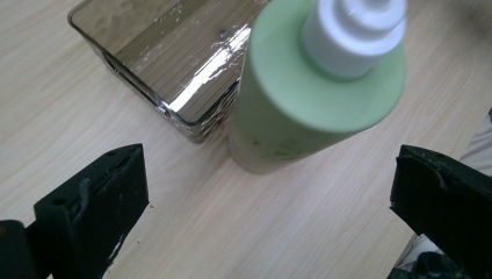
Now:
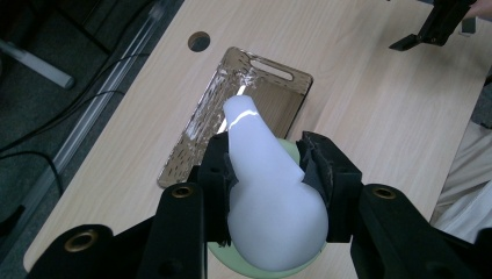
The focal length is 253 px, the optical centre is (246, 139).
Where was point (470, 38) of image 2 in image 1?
out of view
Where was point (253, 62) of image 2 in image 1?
out of view
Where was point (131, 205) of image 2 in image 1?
[16, 69]
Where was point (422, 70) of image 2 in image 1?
[458, 31]
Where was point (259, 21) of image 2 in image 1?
out of view
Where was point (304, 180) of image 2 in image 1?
moved
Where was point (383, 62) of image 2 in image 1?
[418, 8]
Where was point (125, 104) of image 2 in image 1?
out of view
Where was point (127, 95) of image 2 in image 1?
out of view
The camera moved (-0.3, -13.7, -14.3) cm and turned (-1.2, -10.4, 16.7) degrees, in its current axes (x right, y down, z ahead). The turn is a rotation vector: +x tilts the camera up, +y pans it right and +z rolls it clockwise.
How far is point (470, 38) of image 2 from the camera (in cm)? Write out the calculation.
Same point in image 1: out of view, so can't triangulate
Depth ≈ 45.8 cm
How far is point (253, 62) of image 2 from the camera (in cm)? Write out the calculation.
Same point in image 1: out of view, so can't triangulate
Depth ≈ 45.4 cm
